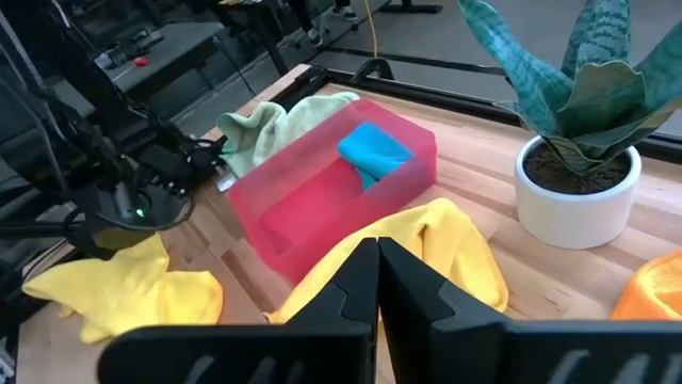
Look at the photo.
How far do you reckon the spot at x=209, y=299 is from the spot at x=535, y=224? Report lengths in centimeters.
39.8
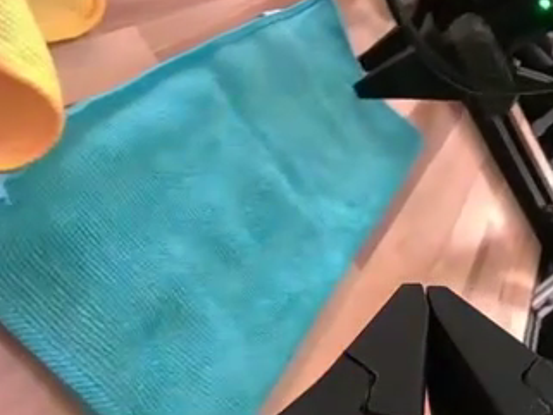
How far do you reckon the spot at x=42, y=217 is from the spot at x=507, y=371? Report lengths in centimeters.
19.2
